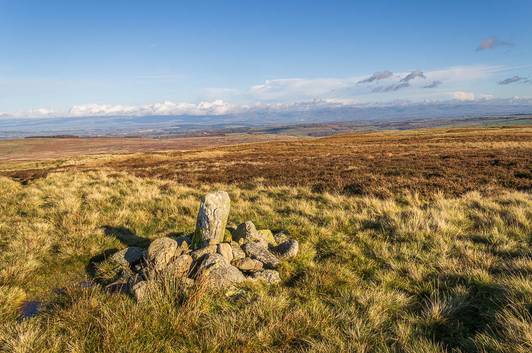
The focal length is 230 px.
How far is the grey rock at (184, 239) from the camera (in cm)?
546.9
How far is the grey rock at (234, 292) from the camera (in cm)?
368.0
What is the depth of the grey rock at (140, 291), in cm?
348.2
